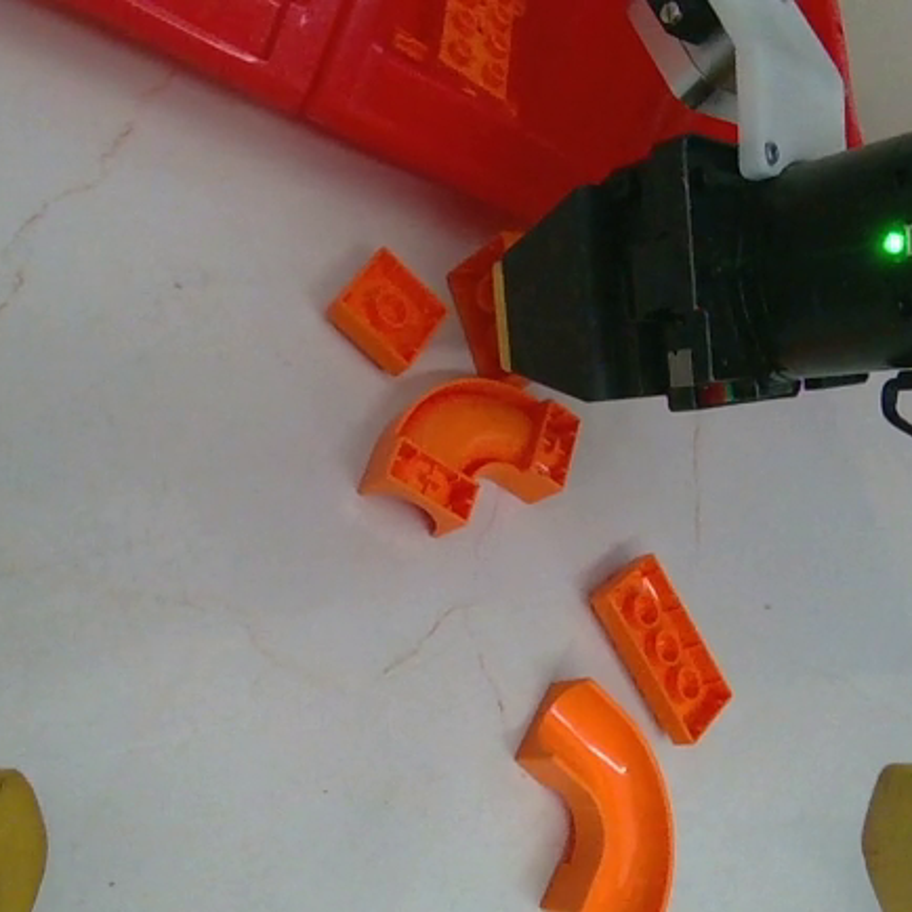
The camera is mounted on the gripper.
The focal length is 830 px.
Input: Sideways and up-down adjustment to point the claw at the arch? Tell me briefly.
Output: I'd say 50 mm to the right and 130 mm down.
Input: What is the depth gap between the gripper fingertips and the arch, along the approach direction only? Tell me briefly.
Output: 122 mm or so.
